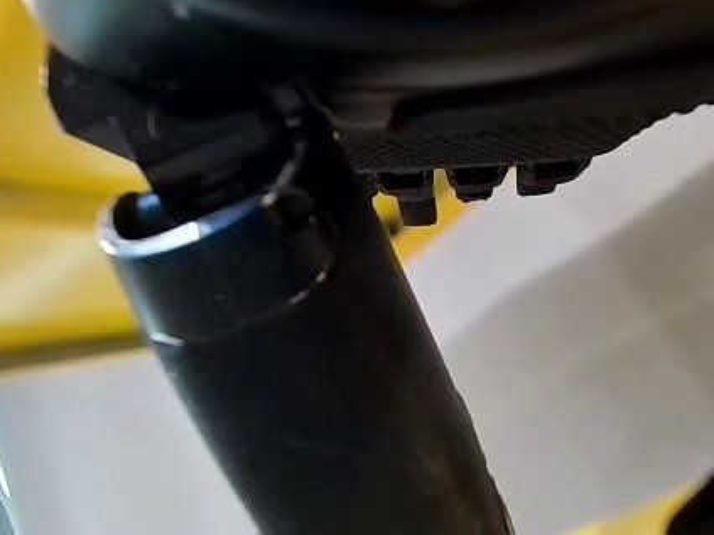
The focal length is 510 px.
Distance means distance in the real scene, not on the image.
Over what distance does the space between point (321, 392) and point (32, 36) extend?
19.5 cm

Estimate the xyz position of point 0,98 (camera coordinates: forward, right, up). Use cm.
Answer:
(21.6, -13.5, 6.4)

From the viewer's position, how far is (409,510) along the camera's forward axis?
70mm

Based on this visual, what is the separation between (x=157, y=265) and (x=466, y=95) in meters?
0.04

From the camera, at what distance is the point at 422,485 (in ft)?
0.23

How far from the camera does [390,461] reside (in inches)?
2.65

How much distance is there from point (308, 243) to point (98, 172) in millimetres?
228

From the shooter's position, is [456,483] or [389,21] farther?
[456,483]

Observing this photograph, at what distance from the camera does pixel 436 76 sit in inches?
2.17

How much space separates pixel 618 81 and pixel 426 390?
0.146 feet

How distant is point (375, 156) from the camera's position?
72 millimetres

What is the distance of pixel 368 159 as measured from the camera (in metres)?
0.07

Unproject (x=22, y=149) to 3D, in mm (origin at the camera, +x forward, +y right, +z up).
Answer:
(234, -138, 49)

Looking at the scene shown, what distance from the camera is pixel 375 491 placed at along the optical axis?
0.07 meters

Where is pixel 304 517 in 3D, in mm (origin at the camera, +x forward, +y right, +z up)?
(69, -7, -34)

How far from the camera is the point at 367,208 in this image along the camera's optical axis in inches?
2.54

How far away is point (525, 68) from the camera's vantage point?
0.05m

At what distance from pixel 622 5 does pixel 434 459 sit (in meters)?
0.06
